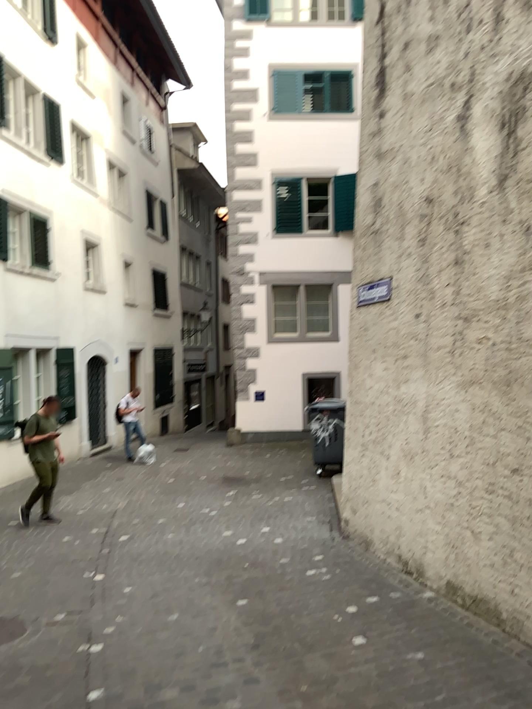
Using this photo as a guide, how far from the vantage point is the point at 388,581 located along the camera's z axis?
4.89 metres

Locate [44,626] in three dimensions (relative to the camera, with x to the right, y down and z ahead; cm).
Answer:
(-171, 210, 454)

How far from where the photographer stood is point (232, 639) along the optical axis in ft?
13.4

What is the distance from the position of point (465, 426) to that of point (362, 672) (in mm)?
1751

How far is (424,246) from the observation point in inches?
196

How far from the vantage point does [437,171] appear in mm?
4719

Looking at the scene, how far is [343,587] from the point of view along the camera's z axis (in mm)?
4875

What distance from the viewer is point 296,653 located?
3775 mm

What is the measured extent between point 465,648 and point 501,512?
2.80ft

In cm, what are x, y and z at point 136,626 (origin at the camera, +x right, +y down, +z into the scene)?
(-99, 206, 445)

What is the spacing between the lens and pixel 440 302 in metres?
4.62

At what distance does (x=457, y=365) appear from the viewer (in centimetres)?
432

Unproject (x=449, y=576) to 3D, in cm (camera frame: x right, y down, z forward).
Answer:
(134, 165, 436)

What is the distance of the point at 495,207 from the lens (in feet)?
12.7
